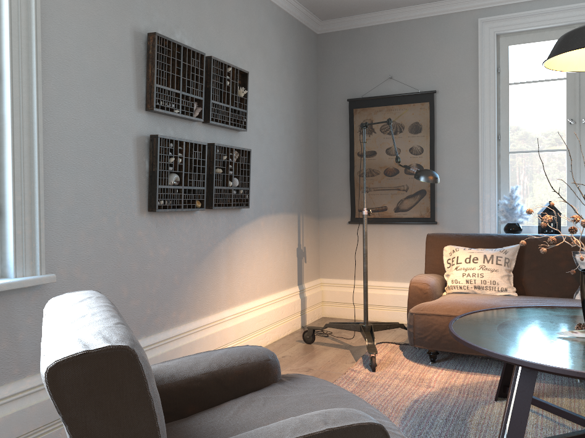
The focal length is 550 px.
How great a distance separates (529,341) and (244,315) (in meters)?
2.07

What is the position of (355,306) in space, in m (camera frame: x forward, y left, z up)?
(5.00, -0.57, -0.80)

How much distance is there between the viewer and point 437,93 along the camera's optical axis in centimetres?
468

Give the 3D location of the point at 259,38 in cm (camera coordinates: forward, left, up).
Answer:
(409, 25, 136)

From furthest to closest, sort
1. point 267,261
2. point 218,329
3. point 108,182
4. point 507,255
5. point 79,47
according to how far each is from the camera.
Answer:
1. point 267,261
2. point 507,255
3. point 218,329
4. point 108,182
5. point 79,47

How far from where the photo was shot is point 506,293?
12.1 ft

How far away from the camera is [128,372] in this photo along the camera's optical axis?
107 cm

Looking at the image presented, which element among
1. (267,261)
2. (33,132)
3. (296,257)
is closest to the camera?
(33,132)

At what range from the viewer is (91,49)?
257 centimetres

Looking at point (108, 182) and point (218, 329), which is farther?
point (218, 329)

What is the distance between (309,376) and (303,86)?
11.0 ft

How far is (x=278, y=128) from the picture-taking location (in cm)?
439

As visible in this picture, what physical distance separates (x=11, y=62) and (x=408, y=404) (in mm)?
2402

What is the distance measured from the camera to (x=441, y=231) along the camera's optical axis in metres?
4.70

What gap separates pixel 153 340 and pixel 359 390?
117 centimetres

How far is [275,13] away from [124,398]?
3833 millimetres

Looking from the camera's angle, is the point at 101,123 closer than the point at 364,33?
Yes

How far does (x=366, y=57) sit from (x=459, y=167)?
4.27ft

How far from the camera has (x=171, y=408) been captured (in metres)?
1.73

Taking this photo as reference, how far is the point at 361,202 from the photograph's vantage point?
195 inches

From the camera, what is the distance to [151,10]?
2966 mm

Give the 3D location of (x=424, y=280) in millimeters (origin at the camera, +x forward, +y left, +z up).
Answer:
(3680, -883, -410)

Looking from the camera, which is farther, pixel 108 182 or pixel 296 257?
pixel 296 257
